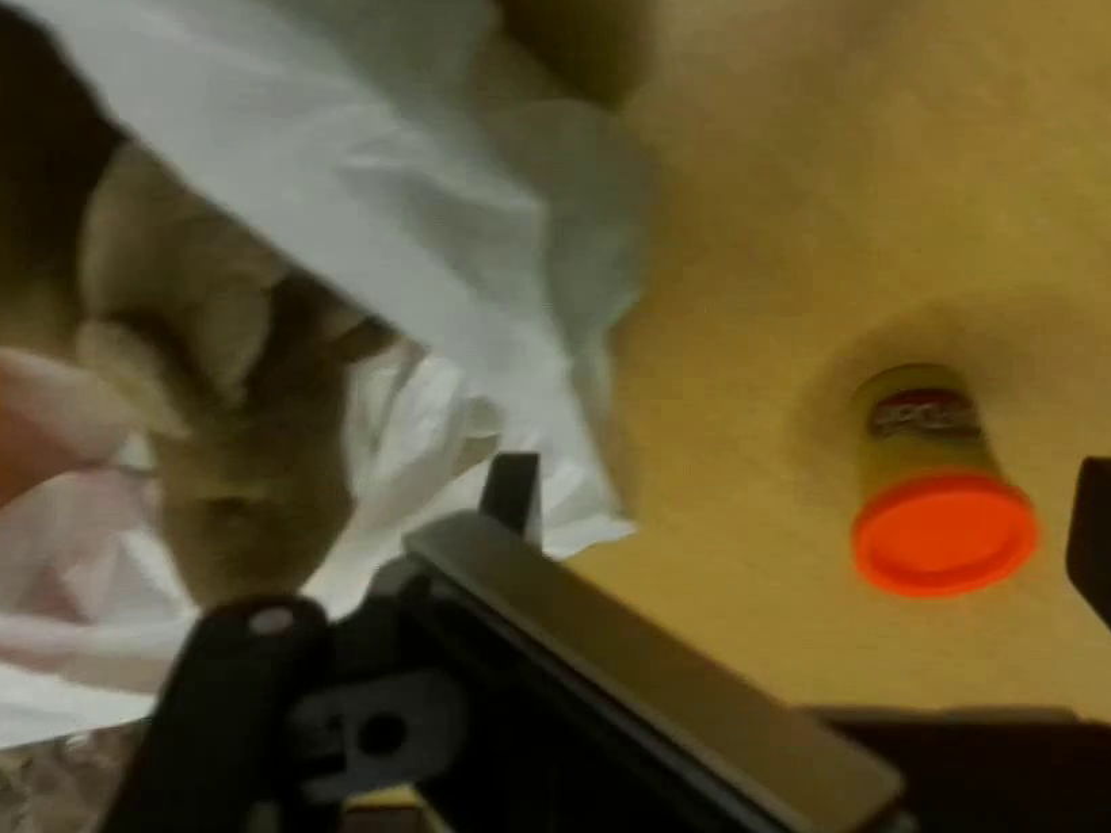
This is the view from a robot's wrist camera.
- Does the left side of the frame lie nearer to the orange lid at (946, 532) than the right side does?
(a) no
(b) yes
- a
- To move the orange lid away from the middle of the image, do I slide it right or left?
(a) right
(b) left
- a
